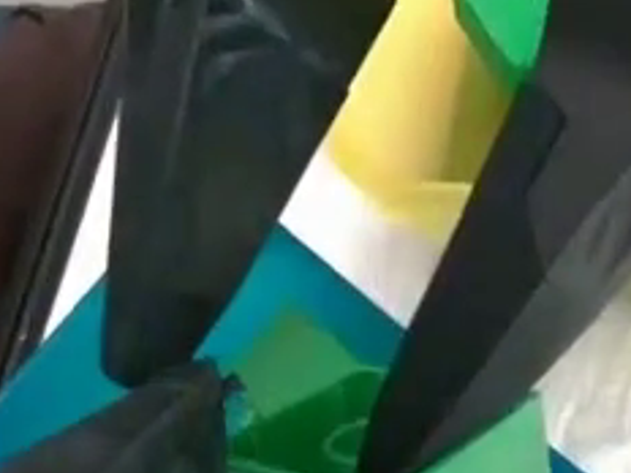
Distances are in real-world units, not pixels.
The Euclidean distance from the point at [47, 50] to the point at [371, 221] measures 0.207 m.
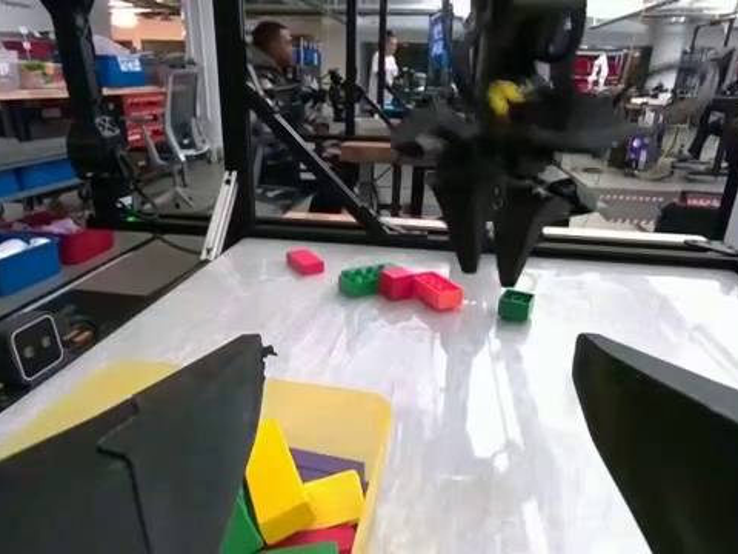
The Euclidean distance from the point at [16, 183] to the point at [243, 139] measures 2.651 m.
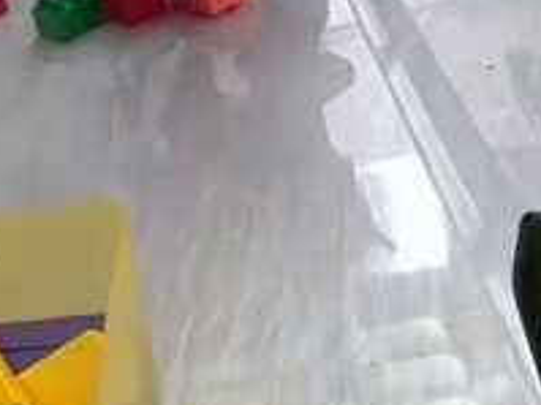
The Euclidean distance from the point at [178, 126] to the point at [300, 403] measures 0.198 m.
